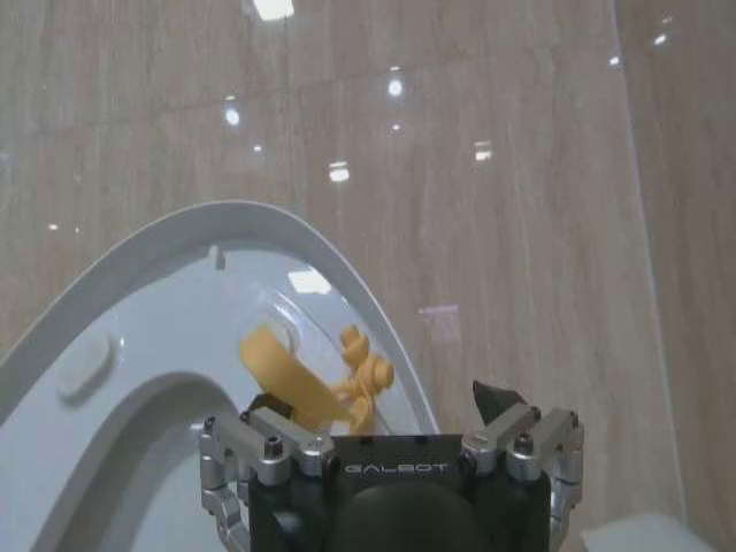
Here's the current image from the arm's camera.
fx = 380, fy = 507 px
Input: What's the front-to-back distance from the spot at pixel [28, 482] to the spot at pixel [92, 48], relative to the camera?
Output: 364 mm
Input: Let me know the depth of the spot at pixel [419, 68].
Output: 562 mm
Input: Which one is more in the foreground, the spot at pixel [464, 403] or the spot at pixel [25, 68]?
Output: The spot at pixel [464, 403]
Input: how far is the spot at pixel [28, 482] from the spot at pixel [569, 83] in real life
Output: 665 mm
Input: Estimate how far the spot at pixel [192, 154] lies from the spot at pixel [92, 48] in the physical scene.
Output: 239 mm
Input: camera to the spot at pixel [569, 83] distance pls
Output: 533 mm
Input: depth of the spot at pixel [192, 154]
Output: 568 mm
